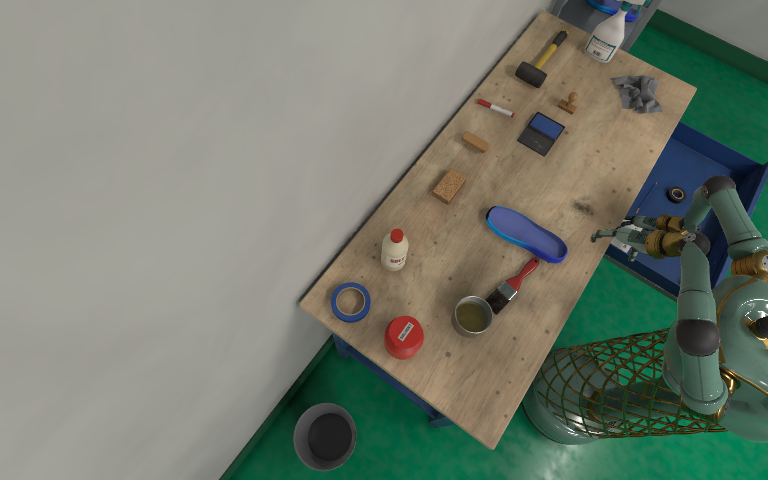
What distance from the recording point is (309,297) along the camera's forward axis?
1.32 m

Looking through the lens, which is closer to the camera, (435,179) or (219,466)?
(435,179)

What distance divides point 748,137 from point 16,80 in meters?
3.47

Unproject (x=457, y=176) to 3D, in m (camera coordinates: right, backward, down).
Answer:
(0.235, -1.471, -0.203)

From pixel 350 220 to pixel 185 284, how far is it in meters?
0.63

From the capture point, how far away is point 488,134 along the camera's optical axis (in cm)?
157.8

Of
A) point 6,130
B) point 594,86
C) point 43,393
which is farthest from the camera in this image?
point 594,86

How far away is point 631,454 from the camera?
79.62 inches

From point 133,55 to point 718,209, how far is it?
52.52 inches

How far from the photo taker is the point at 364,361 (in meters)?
1.91

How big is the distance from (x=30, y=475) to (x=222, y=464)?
113.6 cm

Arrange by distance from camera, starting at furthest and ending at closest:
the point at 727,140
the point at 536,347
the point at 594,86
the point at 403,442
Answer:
1. the point at 727,140
2. the point at 403,442
3. the point at 594,86
4. the point at 536,347

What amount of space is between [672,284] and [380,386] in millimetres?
1243

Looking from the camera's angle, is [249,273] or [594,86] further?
[594,86]

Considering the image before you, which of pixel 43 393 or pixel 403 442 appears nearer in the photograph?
pixel 43 393

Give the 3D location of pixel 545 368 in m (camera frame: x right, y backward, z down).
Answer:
(0.688, -1.961, 0.547)

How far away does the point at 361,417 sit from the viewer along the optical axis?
6.689 ft

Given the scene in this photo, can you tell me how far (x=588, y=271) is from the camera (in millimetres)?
1389

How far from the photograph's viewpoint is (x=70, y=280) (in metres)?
0.54

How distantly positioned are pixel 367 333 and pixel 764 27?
3.10 m

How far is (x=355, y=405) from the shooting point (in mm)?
2058

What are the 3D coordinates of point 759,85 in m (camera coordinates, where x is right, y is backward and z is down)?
(2.381, -2.919, -0.980)

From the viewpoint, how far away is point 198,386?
1069mm
